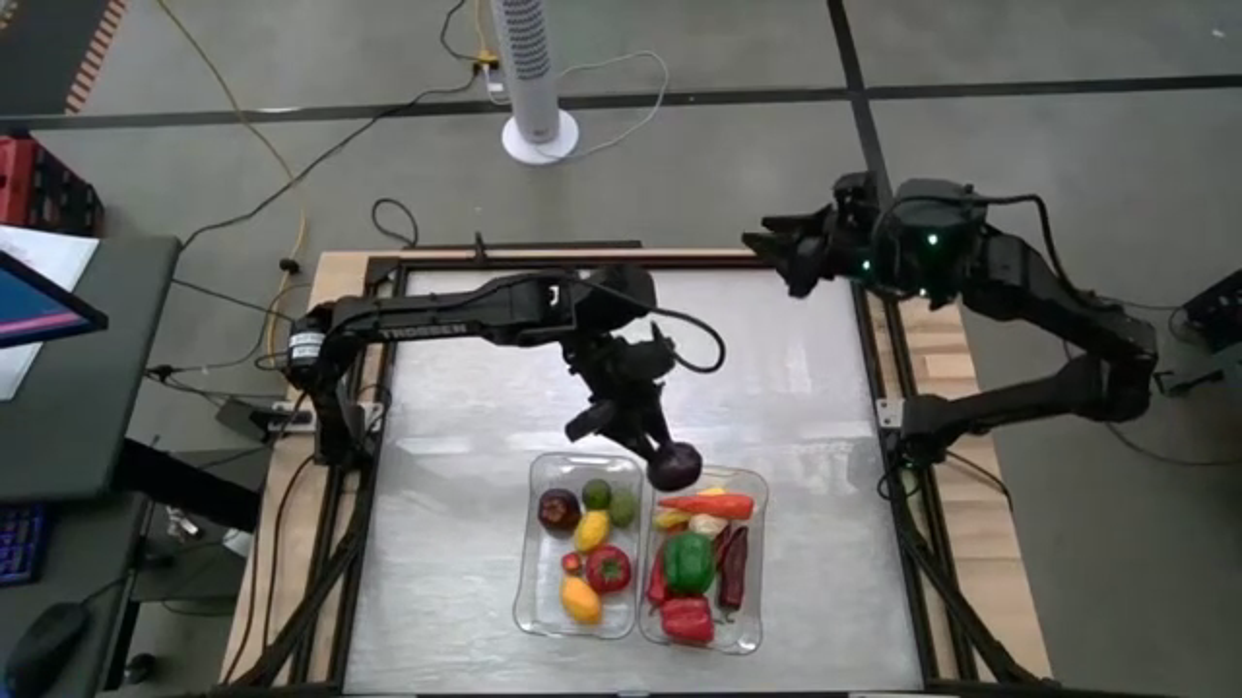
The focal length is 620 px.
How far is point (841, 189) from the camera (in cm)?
61.1
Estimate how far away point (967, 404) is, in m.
0.86
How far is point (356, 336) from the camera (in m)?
0.65
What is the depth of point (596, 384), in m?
0.71
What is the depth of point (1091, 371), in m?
0.71
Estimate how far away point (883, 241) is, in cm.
61.6
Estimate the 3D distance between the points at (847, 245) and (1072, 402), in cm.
35.3
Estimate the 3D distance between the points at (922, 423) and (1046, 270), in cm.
34.4
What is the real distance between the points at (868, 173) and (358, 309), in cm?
54.3
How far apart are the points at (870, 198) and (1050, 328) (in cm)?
23.5
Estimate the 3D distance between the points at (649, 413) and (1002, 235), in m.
0.41
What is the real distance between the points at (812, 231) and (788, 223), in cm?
2.8
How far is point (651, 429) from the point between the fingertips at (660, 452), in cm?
3.2
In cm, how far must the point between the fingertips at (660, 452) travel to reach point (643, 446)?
3.3
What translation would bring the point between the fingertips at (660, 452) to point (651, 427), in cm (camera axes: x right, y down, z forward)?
-1.1, -2.8, 1.5
